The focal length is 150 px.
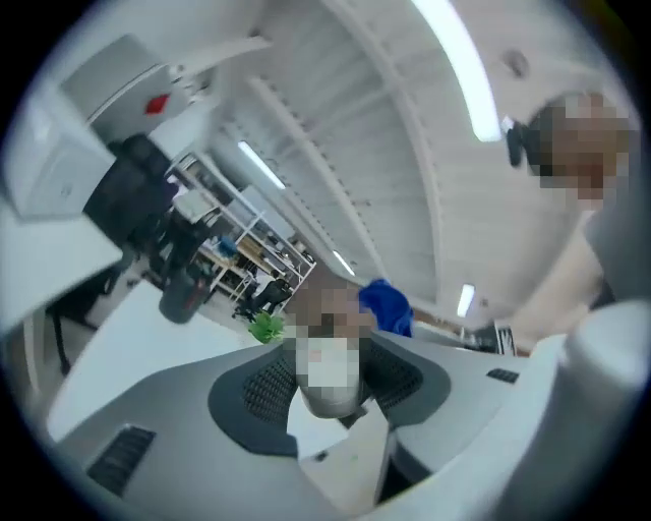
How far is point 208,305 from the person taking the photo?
1999 millimetres

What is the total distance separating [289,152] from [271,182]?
161.6cm

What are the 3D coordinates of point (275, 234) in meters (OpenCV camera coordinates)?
(-1.249, -0.568, 3.533)

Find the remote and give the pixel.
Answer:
(329, 404)

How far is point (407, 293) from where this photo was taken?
4.414 metres

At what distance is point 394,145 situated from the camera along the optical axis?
4.826 ft

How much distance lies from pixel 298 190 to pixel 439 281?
366.9 cm

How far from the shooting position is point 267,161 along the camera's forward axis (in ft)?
9.972

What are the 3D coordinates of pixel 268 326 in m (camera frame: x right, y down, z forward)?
(-0.249, 0.285, 0.588)

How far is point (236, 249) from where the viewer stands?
237.7 centimetres

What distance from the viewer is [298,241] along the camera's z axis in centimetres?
382.1

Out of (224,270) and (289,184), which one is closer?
(224,270)

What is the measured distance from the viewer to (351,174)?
222.2 cm

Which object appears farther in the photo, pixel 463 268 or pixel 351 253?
pixel 351 253

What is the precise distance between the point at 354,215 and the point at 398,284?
109.33 inches

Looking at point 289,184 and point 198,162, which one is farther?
point 289,184

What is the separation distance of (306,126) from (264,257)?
9.110 feet

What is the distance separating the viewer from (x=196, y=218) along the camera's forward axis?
3.404ft
